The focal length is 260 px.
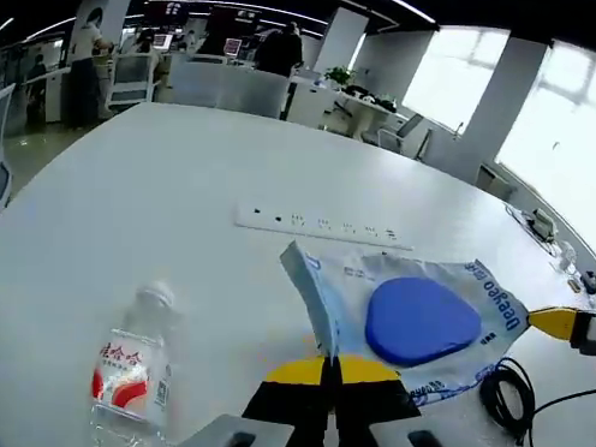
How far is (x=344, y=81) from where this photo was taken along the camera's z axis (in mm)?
3064

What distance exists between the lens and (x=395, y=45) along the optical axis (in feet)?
13.520

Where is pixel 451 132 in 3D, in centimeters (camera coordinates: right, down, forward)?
(189.3, -120.7, 265.8)

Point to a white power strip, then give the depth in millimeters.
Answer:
[325, 224], 391 millimeters

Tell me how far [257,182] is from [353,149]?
0.458 meters

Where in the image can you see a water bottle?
(129, 385)

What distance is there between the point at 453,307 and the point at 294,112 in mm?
2955

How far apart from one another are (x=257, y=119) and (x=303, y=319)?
700 mm

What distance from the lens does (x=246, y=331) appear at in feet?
0.708

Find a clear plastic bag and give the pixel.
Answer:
(349, 287)

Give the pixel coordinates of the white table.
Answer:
(144, 197)

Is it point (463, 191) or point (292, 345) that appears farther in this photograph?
point (463, 191)

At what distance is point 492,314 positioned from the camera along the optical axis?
0.541 feet

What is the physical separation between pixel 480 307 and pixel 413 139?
370.2 centimetres

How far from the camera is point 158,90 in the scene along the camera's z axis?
212.3 cm

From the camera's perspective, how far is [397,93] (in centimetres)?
400.4

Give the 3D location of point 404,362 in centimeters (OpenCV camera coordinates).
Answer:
(6.3, 8.4, 12.7)

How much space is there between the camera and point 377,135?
2645mm

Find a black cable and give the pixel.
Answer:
(504, 394)

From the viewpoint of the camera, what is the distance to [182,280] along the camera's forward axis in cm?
23.9

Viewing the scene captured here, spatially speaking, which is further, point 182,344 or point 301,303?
point 301,303

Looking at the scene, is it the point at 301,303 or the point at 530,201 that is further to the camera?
the point at 530,201
